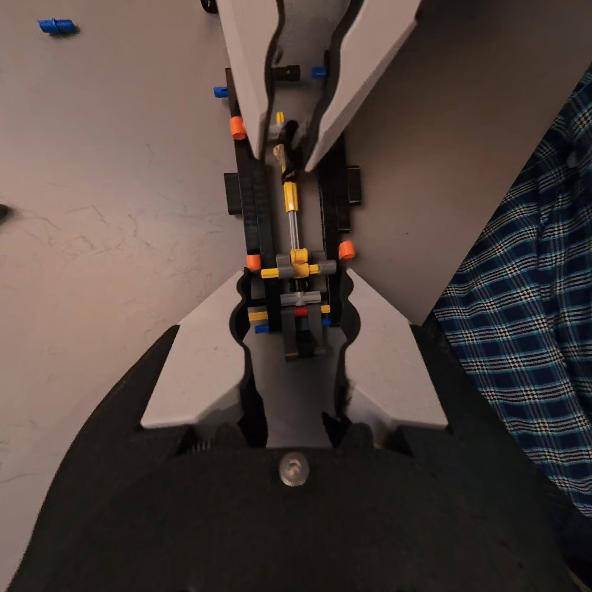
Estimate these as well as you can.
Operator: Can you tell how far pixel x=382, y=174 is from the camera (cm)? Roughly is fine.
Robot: 16 cm
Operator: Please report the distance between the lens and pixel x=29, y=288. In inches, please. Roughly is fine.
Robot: 6 in
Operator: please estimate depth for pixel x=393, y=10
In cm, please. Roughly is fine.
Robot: 8 cm
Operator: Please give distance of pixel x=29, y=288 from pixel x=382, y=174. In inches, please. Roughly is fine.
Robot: 9 in
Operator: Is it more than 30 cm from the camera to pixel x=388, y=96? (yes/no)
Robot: No
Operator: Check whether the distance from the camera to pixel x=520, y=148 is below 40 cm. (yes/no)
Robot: Yes
